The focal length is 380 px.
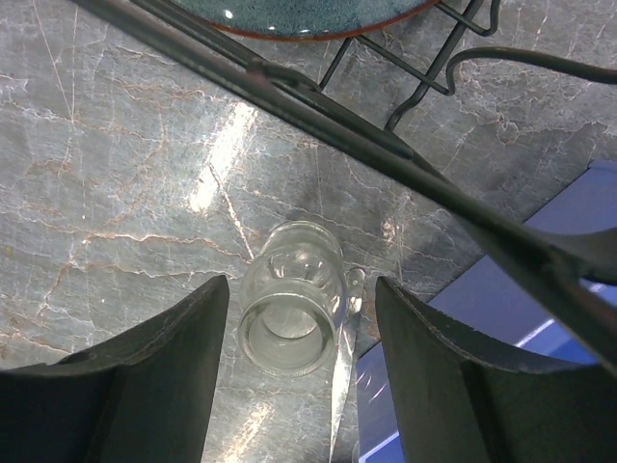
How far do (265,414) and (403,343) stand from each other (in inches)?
6.45

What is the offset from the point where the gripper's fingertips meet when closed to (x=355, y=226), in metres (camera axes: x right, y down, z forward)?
(0.028, -0.024, 0.052)

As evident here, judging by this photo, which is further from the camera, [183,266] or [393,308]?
[183,266]

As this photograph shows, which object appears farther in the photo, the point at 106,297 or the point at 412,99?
the point at 106,297

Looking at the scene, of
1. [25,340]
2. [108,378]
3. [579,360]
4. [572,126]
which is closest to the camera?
[108,378]

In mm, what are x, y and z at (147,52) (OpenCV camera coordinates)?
(-77, -88, 182)

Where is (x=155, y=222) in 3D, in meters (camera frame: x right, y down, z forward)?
(-0.083, -0.005, 0.207)

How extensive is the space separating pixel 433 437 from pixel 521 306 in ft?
0.294

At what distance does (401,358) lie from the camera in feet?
0.359

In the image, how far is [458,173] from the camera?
0.624ft

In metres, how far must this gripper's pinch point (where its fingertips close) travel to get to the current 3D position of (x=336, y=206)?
0.063

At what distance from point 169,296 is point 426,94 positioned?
0.177 meters

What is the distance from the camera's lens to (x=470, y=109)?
7.15 inches

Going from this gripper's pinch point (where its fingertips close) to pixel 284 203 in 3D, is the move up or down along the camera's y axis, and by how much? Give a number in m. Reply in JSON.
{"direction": "up", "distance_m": 0.036}

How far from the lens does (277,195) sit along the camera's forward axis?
19.9 centimetres

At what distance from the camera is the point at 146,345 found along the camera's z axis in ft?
0.272

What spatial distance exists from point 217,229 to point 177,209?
0.024m

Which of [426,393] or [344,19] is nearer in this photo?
[426,393]

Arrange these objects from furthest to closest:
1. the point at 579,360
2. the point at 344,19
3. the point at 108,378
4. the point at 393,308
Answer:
1. the point at 579,360
2. the point at 344,19
3. the point at 393,308
4. the point at 108,378

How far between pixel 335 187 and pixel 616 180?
12.6cm

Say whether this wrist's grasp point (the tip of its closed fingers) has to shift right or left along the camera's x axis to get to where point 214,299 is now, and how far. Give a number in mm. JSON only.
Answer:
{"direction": "left", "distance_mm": 29}

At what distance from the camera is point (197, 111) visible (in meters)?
0.189

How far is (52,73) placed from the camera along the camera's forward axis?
0.616ft

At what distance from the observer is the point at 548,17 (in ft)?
0.555

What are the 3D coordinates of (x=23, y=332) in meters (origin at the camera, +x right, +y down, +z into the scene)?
(-0.176, 0.062, 0.231)

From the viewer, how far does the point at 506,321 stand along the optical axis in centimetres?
15.0

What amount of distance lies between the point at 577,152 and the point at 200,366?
19.7cm
